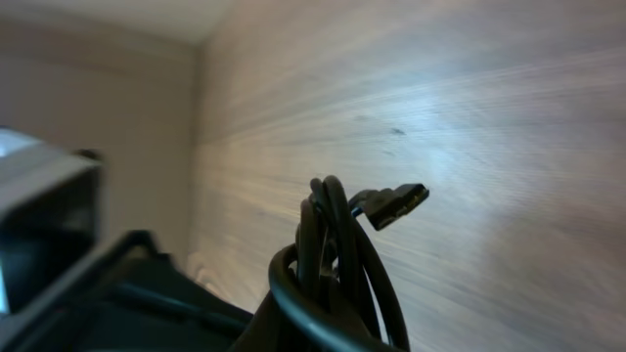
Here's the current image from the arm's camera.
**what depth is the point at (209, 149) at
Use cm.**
75.5

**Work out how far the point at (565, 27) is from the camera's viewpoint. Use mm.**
183

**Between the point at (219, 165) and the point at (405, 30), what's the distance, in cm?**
50.8

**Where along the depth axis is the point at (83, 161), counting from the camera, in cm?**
11.3

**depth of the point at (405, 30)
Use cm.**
28.0

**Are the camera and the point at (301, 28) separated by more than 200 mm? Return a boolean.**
True

